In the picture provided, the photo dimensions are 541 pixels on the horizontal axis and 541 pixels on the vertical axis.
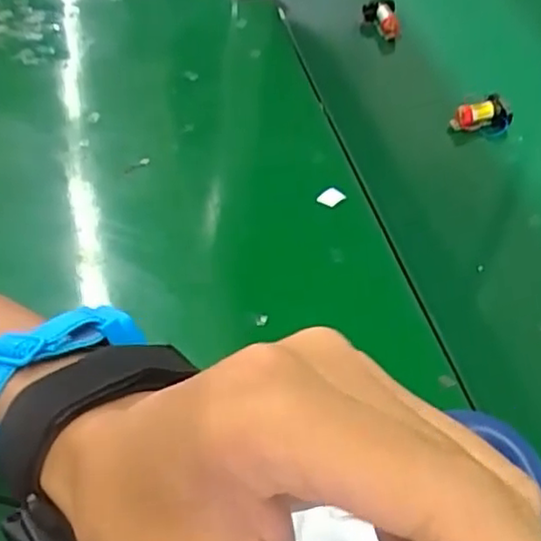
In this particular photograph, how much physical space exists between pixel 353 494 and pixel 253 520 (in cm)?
3.5

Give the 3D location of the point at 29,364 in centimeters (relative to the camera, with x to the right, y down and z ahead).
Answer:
(-7.7, 3.1, 21.3)

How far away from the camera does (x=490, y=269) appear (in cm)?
102.6

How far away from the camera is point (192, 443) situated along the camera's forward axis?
12.2cm

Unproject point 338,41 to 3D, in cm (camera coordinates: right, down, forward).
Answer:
(8.5, -27.5, 83.5)

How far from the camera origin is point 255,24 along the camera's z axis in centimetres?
67.3

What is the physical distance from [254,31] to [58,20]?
0.18 m

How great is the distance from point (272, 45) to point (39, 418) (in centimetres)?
52.6

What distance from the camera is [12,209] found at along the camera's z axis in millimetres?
504

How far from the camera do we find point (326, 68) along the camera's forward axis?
882 millimetres

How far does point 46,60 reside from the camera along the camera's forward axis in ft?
2.01

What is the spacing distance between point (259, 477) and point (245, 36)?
609mm

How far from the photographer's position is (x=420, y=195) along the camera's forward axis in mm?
1009

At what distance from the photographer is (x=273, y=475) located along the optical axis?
112mm

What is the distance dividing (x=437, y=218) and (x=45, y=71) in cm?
62.5

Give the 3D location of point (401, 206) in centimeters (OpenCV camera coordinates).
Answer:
(20.4, -9.5, 102.8)

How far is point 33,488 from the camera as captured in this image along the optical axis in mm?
181

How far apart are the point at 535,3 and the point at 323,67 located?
282 mm
